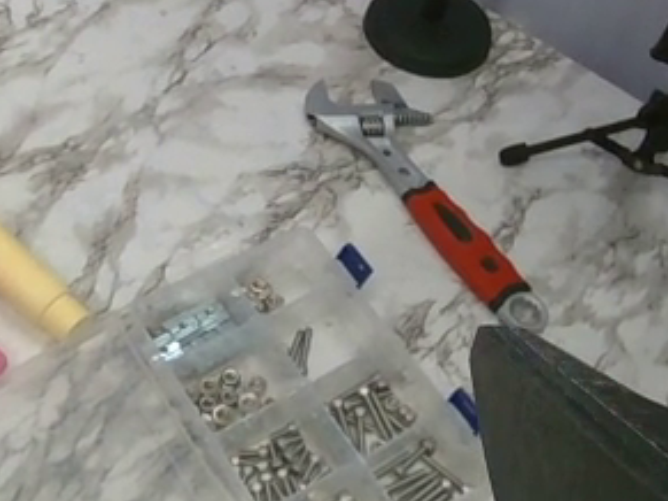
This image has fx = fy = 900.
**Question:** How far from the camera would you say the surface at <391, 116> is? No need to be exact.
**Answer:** 70 centimeters.

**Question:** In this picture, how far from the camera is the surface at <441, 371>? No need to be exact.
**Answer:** 59 centimeters.

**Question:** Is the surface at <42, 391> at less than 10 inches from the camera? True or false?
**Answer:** False.

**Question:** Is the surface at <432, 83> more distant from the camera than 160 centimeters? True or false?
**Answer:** False.

